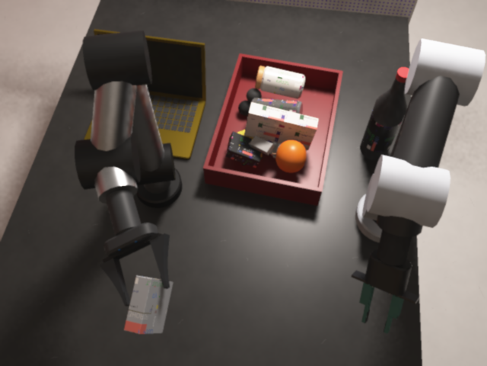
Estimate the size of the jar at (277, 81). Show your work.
Physical size ~ 12.5 cm
Edges: (257, 77), (302, 87)
Size in the image = sqrt((302 - 257)**2 + (87 - 77)**2) = 46 px
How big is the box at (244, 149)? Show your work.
Physical size ~ 8.8 cm
Edges: (228, 143), (260, 155)
Size in the image = sqrt((260 - 228)**2 + (155 - 143)**2) = 34 px
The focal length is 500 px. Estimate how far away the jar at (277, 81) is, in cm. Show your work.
Depth = focal length * physical size / size in the image = 500 * 12.5 / 46 = 135.9 cm
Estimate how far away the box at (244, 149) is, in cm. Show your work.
Depth = focal length * physical size / size in the image = 500 * 8.8 / 34 = 129.4 cm
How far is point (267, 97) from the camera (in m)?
1.448
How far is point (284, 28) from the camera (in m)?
1.594
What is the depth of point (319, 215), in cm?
125.9
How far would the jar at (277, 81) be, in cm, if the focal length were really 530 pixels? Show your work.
Depth = focal length * physical size / size in the image = 530 * 12.5 / 46 = 144.0 cm
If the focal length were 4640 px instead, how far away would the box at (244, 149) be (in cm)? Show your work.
Depth = focal length * physical size / size in the image = 4640 * 8.8 / 34 = 1200.9 cm
